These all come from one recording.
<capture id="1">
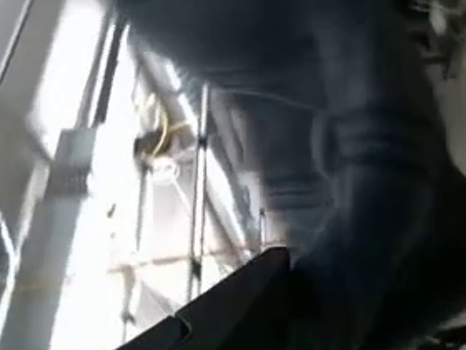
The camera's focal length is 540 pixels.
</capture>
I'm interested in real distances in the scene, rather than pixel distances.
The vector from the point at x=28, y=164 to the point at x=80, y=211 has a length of 0.44 m.
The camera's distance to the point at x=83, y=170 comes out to 3.50 m.
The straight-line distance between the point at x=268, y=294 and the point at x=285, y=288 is 0.01 m.
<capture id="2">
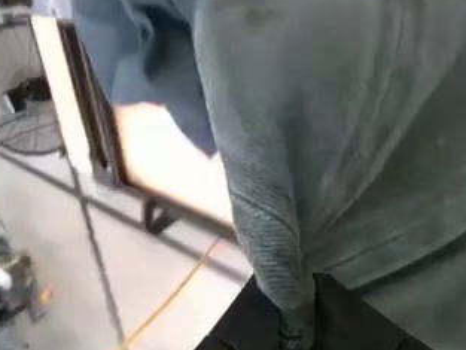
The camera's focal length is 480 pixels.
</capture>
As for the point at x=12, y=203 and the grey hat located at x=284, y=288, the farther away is the point at x=12, y=203.
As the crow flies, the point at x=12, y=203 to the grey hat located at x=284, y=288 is 4.22 m.
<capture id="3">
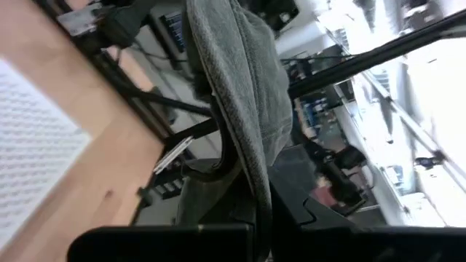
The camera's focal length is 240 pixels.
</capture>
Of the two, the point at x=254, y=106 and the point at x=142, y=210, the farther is the point at x=142, y=210.
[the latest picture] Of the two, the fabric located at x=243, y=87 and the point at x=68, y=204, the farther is the point at x=68, y=204.
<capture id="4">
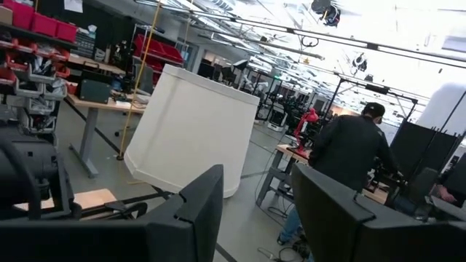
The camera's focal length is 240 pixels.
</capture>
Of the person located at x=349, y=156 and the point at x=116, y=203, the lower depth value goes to the point at x=116, y=203.
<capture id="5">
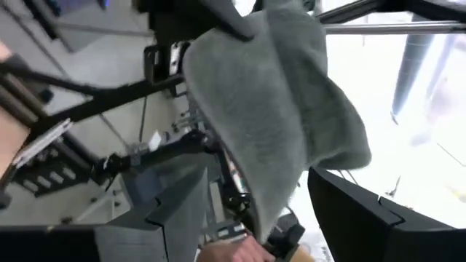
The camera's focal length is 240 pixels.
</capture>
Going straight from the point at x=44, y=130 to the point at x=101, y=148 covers 1.98 m.
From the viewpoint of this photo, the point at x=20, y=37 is 1.86 m away.
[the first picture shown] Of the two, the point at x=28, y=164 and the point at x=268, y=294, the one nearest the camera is the point at x=268, y=294.
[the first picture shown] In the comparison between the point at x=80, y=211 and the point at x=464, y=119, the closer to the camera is the point at x=80, y=211.
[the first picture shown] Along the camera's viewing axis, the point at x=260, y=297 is 0.08 m out.
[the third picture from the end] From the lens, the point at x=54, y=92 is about 0.52 m away.
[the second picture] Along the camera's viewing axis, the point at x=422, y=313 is 0.12 m out.
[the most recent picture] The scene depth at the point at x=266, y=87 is 0.17 m.
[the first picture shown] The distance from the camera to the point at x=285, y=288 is 0.10 m.
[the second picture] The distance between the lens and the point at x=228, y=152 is 0.10 m.
